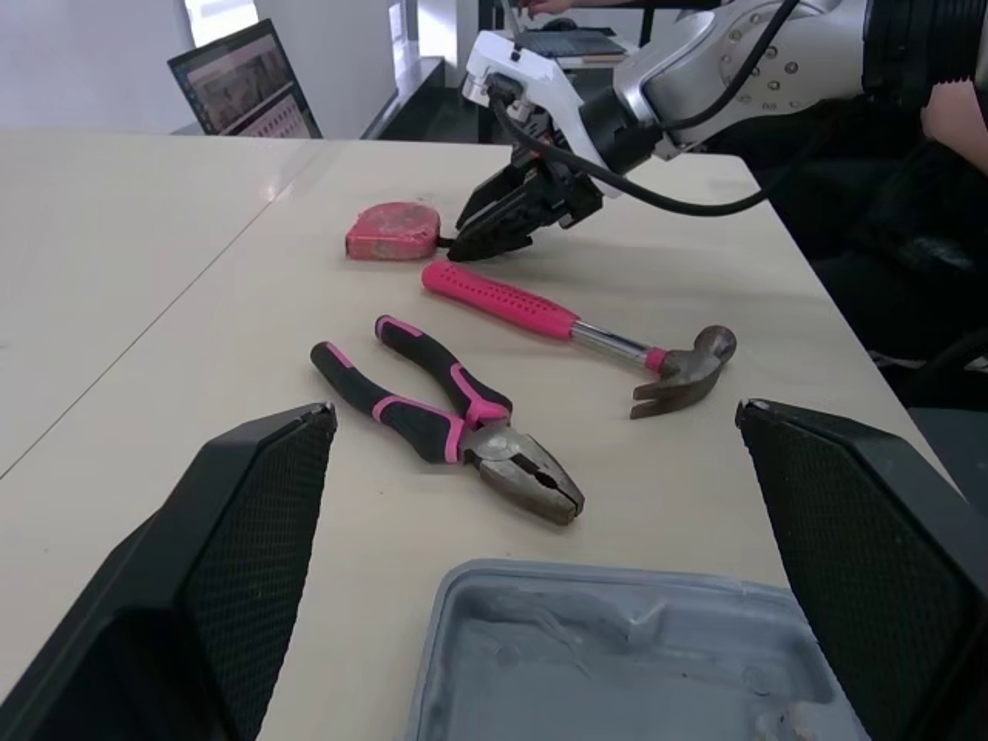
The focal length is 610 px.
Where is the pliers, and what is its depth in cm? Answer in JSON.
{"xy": [479, 436], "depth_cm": 25.2}
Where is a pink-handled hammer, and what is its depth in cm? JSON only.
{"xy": [687, 371], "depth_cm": 28.5}
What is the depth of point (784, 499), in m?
0.09
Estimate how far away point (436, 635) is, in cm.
17.6
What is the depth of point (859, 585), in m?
0.07
